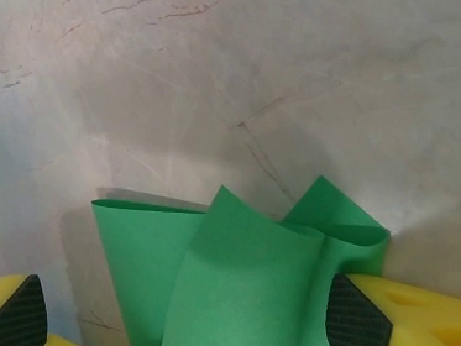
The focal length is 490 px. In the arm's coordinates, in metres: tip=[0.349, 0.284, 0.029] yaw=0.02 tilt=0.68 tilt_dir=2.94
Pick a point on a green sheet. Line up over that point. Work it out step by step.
Green sheet: pixel (223, 289)
Going straight down, the gripper lands at: (197, 289)
Error right in the picture ≈ 0.006 m
Error up in the picture ≈ 0.003 m
Picture right, in the arm's axes = (cos(yaw), sin(yaw)) = (cos(0.02), sin(0.02)) = (1.000, 0.020)
Picture up, in the arm's axes = (-sin(yaw), cos(yaw)) = (-0.020, 1.000)
Move = error right × picture right + error up × picture up = 0.006 × (1.000, 0.020) + 0.003 × (-0.020, 1.000) = (0.006, 0.003) m
New position = tip + move = (0.349, 0.284) + (0.006, 0.003) = (0.355, 0.287) m
Distance to move = √(0.006² + 0.003²) = 0.007 m
Lined up to begin with (within 0.02 m)? 0.007 < 0.02, so yes
